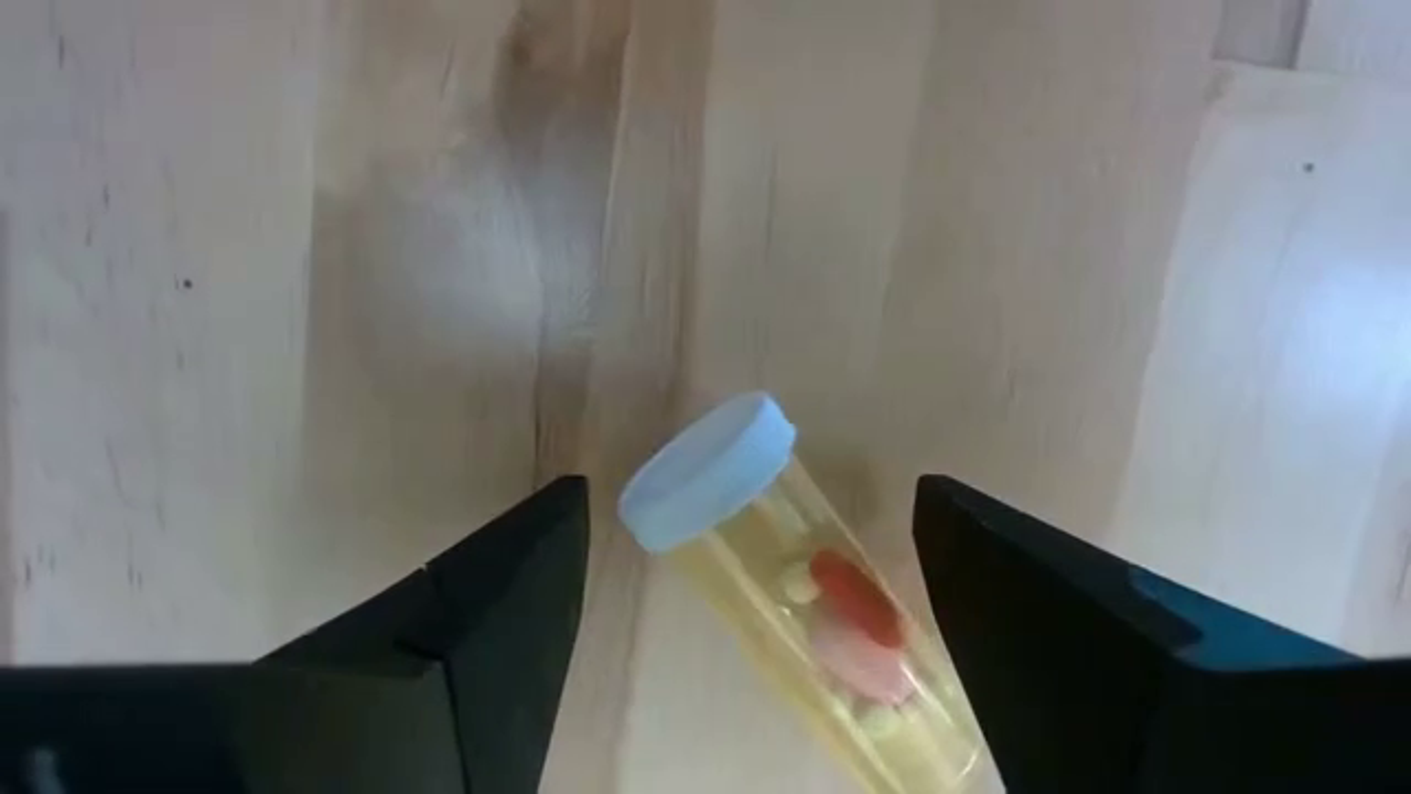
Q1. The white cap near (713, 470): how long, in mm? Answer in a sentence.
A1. The estimate for the length of the white cap near (713, 470) is 28 millimeters.

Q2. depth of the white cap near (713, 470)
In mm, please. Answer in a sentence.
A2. The camera sees the white cap near (713, 470) at a depth of 100 millimeters.

